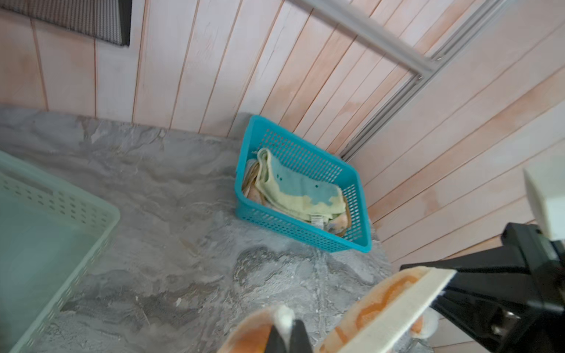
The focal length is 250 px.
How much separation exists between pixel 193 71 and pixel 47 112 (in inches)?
10.75

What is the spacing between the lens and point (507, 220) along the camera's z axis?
1.945ft

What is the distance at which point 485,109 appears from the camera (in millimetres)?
640

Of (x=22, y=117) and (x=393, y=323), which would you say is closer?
(x=393, y=323)

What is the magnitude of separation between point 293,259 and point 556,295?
0.462 meters

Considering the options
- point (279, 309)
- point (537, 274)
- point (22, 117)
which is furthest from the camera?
point (22, 117)

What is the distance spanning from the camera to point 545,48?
22.01 inches

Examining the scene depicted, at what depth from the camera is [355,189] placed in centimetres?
68.6

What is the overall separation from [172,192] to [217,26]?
31.1cm

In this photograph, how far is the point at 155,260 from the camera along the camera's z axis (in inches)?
16.63

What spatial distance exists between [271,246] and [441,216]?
51.3 cm

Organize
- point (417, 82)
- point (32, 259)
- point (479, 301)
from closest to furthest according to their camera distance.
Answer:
1. point (479, 301)
2. point (32, 259)
3. point (417, 82)

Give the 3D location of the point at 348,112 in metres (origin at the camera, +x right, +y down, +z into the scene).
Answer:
(0.212, -0.188, 0.804)

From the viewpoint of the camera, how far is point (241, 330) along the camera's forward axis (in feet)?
0.311

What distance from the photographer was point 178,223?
0.480 metres

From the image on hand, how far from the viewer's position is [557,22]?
21.53 inches

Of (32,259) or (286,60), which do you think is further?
(286,60)

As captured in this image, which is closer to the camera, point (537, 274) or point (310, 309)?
point (537, 274)

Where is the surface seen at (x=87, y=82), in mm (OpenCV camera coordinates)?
(-358, -159, 473)

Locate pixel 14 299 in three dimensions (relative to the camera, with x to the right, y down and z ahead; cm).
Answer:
(-34.6, 14.8, 31.3)

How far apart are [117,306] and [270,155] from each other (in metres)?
0.399

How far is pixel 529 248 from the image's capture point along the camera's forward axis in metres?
0.167

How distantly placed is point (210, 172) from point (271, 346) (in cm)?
53.9
